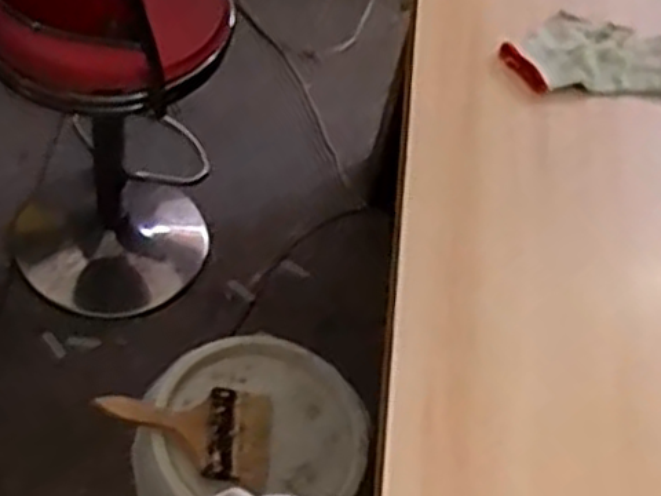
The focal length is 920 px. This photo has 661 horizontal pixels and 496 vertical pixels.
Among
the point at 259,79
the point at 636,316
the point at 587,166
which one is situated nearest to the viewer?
the point at 636,316

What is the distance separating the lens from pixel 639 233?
850 mm

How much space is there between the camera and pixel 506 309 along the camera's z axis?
2.547 ft

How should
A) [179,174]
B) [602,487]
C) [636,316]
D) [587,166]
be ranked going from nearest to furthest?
[602,487], [636,316], [587,166], [179,174]

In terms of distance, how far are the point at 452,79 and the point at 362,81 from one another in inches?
44.25

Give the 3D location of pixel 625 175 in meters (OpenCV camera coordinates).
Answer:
(0.258, -0.063, 0.888)

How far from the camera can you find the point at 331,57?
2.088 m

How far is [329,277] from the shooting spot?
1732 mm

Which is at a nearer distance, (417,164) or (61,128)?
(417,164)

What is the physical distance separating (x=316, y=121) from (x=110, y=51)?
2.724 ft

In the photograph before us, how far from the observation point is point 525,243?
82.2 centimetres

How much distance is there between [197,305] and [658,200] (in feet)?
3.159

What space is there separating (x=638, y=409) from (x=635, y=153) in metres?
0.268

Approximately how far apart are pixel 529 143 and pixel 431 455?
341 mm

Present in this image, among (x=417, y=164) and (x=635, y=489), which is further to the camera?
(x=417, y=164)

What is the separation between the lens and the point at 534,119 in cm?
91.5

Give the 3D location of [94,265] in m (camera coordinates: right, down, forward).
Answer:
(-0.434, 0.031, 1.645)

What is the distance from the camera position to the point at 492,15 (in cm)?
100.6

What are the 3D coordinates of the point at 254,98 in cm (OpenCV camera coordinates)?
(-16.6, -31.4, 196.2)

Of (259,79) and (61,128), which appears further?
(259,79)

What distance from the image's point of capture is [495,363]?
74.4 centimetres

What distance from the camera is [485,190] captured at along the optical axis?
844 millimetres

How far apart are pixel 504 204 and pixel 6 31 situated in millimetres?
740
